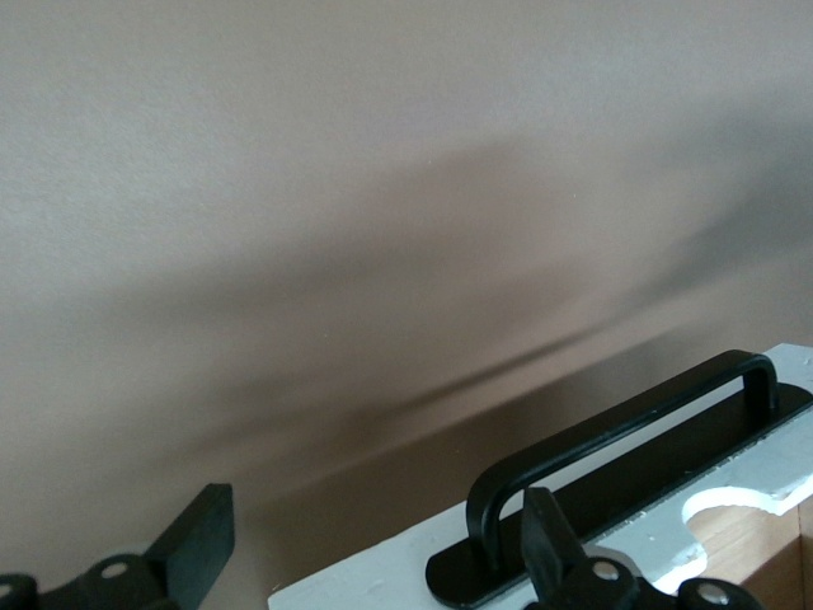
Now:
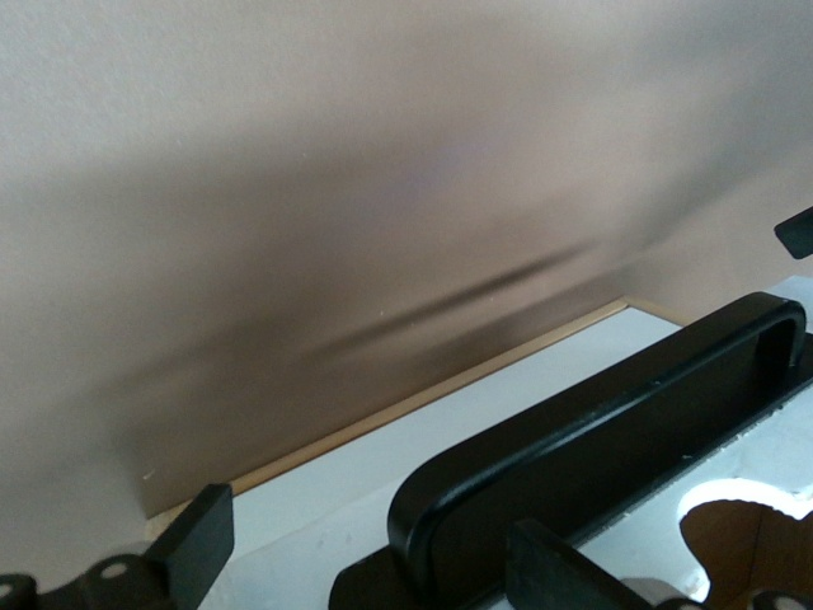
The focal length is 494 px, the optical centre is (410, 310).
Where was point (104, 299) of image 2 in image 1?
[267, 445]
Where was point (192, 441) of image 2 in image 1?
[311, 555]
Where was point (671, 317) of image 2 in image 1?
hidden
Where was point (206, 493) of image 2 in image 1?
on the gripper
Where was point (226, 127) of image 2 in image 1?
[358, 324]
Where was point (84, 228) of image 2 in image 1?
[262, 395]
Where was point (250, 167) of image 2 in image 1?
[371, 348]
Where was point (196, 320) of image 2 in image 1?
[324, 459]
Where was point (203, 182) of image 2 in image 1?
[340, 361]
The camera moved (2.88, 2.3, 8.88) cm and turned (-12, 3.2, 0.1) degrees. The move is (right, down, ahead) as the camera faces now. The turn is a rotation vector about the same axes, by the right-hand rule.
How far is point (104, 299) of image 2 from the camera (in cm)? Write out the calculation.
In image 1: (267, 445)
Lens distortion: small
With the camera's turn undone = (267, 445) rotated by (12, -3.2, -0.1) degrees = (242, 340)
Disparity in x = 242 - 104 = 138 px
Pixels from centre = 242 - 410 = -168 px
Depth = (focal length × move right - pixels from centre × move ahead) / disparity = (494 × 2.88 - (-168) × 8.88) / 138 = (1422.72 - (-1491.84)) / 138 = 2914.56 / 138 = 21.1 cm
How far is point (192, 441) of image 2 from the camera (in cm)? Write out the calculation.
In image 1: (311, 555)
Lens distortion: small
With the camera's turn undone = (311, 555) rotated by (12, -3.2, -0.1) degrees = (291, 439)
Disparity in x = 291 - 192 = 99 px
Pixels from centre = 291 - 410 = -119 px
Depth = (focal length × move right - pixels from centre × move ahead) / disparity = (494 × 2.88 - (-119) × 8.88) / 99 = (1422.72 - (-1056.72)) / 99 = 2479.44 / 99 = 25.0 cm
